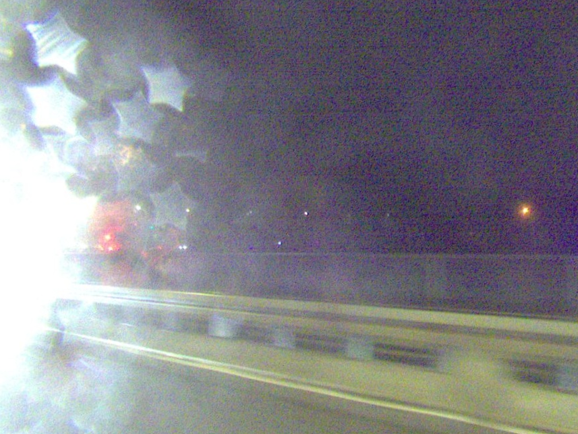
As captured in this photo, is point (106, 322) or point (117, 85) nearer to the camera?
point (117, 85)

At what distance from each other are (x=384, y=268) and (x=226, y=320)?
112 inches

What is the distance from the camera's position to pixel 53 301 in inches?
585

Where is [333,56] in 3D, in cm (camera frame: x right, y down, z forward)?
(16, -56, 244)

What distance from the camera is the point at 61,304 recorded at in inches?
632

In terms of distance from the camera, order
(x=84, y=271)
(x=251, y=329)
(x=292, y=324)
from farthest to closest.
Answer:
(x=84, y=271)
(x=251, y=329)
(x=292, y=324)

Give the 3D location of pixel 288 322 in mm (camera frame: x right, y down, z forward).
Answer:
(1, 1225, 8098)

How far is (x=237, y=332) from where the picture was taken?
9.74 metres

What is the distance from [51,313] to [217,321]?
15.8 ft

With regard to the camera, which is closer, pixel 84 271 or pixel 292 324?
pixel 292 324

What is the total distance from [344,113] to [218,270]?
41.4ft

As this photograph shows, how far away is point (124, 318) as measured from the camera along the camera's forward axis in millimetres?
12867

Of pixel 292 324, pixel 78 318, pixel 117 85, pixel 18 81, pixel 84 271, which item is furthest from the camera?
pixel 84 271

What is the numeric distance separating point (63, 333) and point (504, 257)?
7.43 metres

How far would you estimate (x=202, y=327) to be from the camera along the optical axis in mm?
10854

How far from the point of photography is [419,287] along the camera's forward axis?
407 inches

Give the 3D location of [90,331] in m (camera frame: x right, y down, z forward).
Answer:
(-3.16, 1.80, 11.25)

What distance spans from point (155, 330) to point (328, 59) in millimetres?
9252

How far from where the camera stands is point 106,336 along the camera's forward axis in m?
11.0

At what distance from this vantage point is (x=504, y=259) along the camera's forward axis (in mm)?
9118

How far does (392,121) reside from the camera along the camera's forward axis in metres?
2.07

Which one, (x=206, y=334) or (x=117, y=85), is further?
(x=206, y=334)

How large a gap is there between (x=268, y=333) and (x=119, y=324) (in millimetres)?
3360
